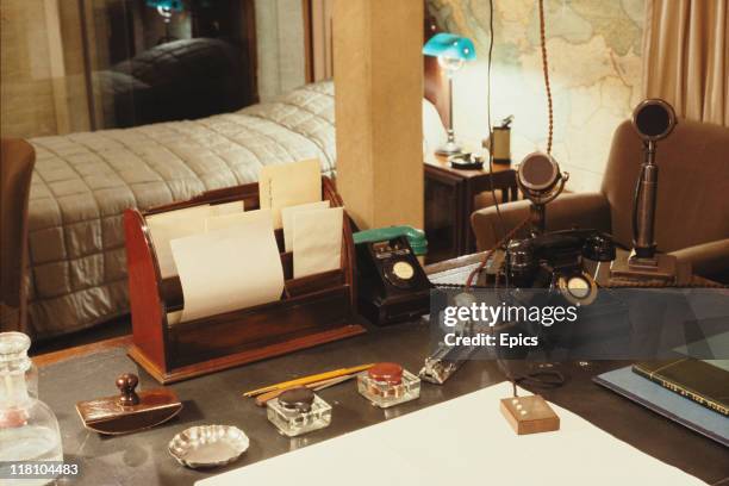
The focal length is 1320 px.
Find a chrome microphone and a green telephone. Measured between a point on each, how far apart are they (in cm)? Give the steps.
Chrome microphone: at (540, 185), depth ≈ 197.3 cm
Green telephone: at (392, 274), depth ≈ 208.9 cm
Difference across the image ≈ 25.7 cm
Depth difference = 208.9 - 197.3 = 11.6 cm
Total distance = sqrt(difference across the image^2 + depth difference^2) = sqrt(25.7^2 + 11.6^2) = 28.2 cm
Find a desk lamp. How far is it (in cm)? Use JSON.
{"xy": [450, 63], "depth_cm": 416.6}
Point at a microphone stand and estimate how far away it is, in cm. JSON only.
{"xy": [645, 231], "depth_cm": 211.5}
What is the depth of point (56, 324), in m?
3.41
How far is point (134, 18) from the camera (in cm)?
526.5
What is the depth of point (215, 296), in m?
1.90
